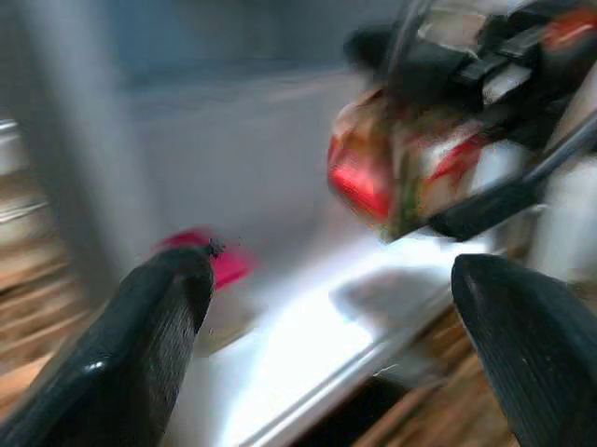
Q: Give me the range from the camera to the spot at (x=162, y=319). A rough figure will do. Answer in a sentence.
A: From the look of it, the spot at (x=162, y=319) is 0.07 m from the camera.
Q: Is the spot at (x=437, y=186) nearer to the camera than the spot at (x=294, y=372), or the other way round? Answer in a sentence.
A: In the depth comparison of the spot at (x=294, y=372) and the spot at (x=437, y=186), the closer one is the spot at (x=437, y=186).
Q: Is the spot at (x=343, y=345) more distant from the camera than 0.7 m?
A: no
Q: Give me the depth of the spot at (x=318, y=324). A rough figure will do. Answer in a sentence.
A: The distance from the camera to the spot at (x=318, y=324) comes out to 0.35 m.
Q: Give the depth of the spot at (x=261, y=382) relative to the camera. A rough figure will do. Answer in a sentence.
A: Looking through the camera, the spot at (x=261, y=382) is about 0.30 m away.
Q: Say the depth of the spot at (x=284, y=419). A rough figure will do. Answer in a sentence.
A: In this image, the depth of the spot at (x=284, y=419) is roughly 0.27 m.
